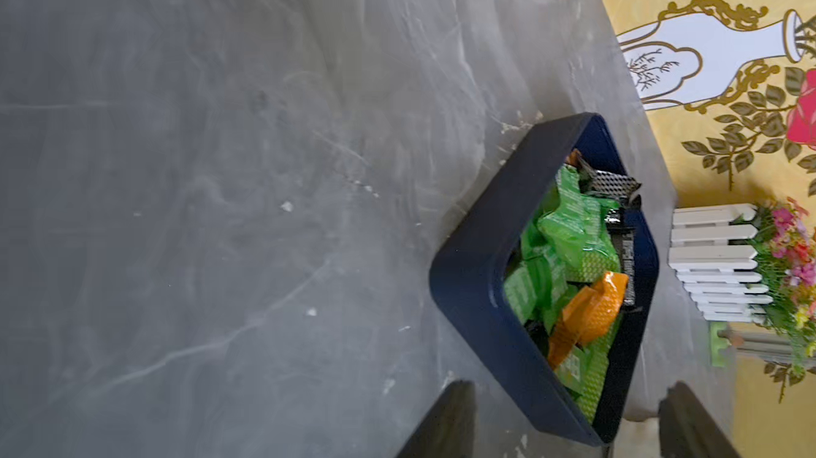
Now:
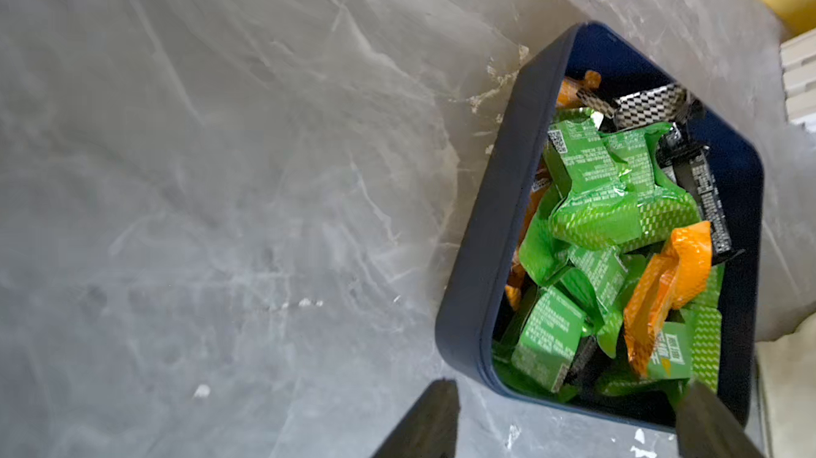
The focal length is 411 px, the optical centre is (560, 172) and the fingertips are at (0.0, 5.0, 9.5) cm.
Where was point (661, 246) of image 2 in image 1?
[590, 283]
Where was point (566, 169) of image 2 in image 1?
[558, 194]
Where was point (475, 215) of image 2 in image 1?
[484, 197]
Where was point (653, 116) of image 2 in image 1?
[613, 190]
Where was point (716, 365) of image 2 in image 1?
[596, 402]
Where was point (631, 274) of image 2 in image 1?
[569, 292]
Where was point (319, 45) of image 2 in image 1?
[439, 37]
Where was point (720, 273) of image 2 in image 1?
[616, 327]
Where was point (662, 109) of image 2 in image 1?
[620, 189]
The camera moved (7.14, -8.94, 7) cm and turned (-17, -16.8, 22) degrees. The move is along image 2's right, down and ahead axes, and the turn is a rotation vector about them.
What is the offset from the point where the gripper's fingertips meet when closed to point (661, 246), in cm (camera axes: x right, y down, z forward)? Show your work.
Same point in image 1: (590, 283)
Lens distortion: small
Without the rotation = (590, 283) rotated by (17, 16.8, -22) degrees = (731, 120)
Shift in y = 120 - 246 = -126 px
Pixels from centre = 120 - 172 = -52 px
Depth = (focal length * move down - pixels from centre * move ahead) / shift = (411 * (-8.94) - (-52) * 7) / (-126) = (-3674.34 - (-364)) / (-126) = -3310.34 / (-126) = 26.3 cm
Right of the camera: about 6.4 cm
Down from the camera: about 4.4 cm
From the fingertips = (right, down, depth) - fingertips = (6.4, 4.4, 26.3) - (0.0, 5.0, 9.5) = (6.4, -0.6, 16.8) cm
Between the fingers? no
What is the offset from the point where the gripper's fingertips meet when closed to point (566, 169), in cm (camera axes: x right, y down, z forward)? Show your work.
Same point in image 1: (558, 194)
Lens distortion: small
Without the rotation = (558, 194) rotated by (17, 16.8, -22) degrees = (666, 45)
Shift in y = 45 - 169 = -124 px
Pixels from centre = 45 - 172 = -127 px
Depth = (focal length * move down - pixels from centre * move ahead) / shift = (411 * (-8.94) - (-127) * 7) / (-124) = (-3674.34 - (-889)) / (-124) = -2785.34 / (-124) = 22.5 cm
Right of the camera = (x - centre x) * depth / focal length = (566 - 560) * 22.5 / 411 = 0.3 cm
Down from the camera = (y - centre y) * depth / focal length = (169 - 172) * 22.5 / 411 = -0.2 cm
From the fingertips = (right, down, depth) - fingertips = (0.3, -0.2, 22.5) - (0.0, 5.0, 9.5) = (0.3, -5.2, 13.0) cm
Between the fingers? no
